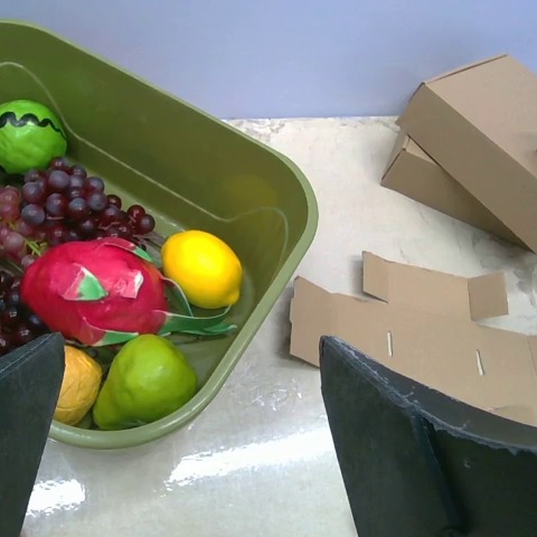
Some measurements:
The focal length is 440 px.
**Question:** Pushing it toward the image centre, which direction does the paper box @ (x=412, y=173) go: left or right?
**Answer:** left

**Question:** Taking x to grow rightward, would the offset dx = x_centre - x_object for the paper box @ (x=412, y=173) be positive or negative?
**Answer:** negative

